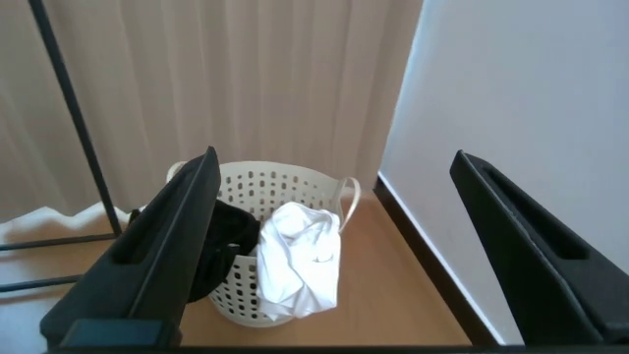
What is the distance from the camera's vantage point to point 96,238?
1.074 metres

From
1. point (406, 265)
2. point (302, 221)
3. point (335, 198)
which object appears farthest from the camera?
point (406, 265)

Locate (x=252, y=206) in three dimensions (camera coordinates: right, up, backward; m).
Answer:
(-0.196, -0.094, -1.042)

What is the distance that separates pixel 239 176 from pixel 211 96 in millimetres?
290

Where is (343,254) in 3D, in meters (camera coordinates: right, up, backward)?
(0.109, -0.271, -1.130)

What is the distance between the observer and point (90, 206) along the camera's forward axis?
3.855 ft

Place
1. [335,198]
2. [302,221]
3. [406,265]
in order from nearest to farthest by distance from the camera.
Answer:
1. [302,221]
2. [335,198]
3. [406,265]

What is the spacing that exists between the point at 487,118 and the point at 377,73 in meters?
0.421

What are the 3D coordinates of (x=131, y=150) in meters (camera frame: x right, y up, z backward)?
(-0.617, 0.089, -1.080)

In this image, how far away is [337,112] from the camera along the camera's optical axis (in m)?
1.179

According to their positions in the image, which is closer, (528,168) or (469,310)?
(528,168)

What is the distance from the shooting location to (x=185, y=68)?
97.0cm

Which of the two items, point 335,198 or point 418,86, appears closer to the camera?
point 335,198

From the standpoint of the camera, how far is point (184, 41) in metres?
0.931

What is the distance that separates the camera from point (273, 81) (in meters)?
1.054

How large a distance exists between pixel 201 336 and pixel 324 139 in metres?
0.768

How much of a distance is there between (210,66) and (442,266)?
984mm

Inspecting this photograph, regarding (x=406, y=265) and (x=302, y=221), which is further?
(x=406, y=265)

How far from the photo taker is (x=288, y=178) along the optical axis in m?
0.999

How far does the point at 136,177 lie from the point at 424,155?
102.4 centimetres

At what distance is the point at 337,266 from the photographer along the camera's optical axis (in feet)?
2.091

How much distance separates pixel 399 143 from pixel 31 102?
120.2 cm

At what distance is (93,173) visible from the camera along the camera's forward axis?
0.832 m
